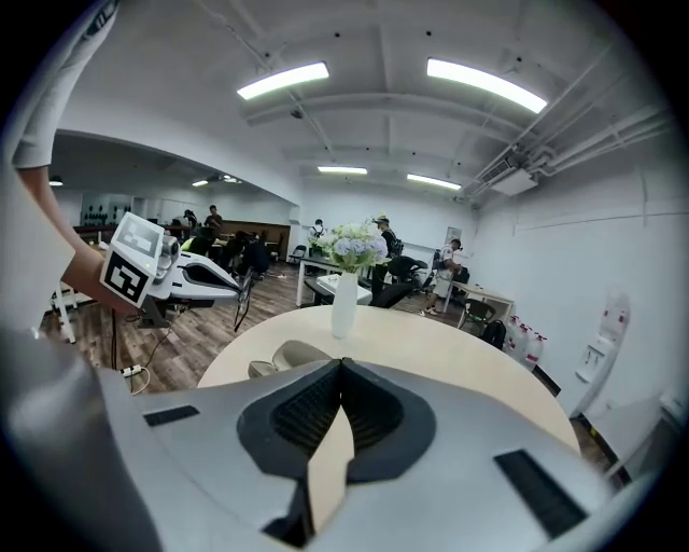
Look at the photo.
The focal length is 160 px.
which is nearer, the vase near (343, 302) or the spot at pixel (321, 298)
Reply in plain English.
The vase near (343, 302).
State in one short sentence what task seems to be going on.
Someone seems to be using hand-held grippers to handle items on a round table.
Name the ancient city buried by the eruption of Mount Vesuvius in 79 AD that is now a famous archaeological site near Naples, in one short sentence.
The city was Pompeii.
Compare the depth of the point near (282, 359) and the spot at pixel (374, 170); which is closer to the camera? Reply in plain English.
The point near (282, 359), I think.
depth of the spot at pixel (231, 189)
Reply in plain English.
Somewhere near 15.8 ft.
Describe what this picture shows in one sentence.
A wide fisheye view from a gripper shows a round table with flowers in a white vase, a second hand-held gripper on the left, and several people in a large room behind.
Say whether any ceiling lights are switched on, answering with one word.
Yes
